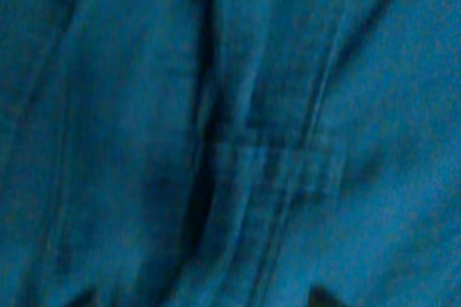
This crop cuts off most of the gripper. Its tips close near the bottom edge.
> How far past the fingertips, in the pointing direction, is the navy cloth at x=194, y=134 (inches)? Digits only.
2
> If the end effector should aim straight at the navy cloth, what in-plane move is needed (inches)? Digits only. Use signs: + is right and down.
[0, -1]
